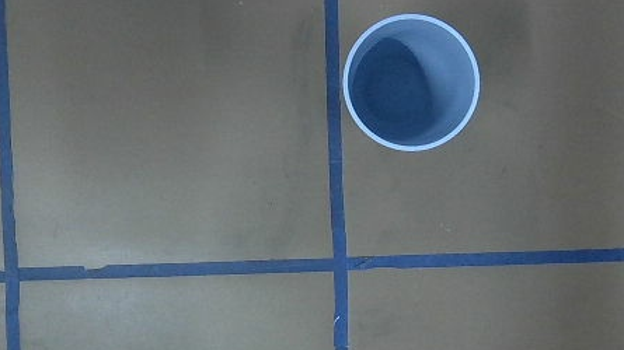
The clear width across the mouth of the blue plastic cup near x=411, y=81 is 2.8 inches.
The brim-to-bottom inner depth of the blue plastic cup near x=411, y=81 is 4.0 inches.
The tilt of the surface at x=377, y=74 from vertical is 83°.
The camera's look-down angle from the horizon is 85°.
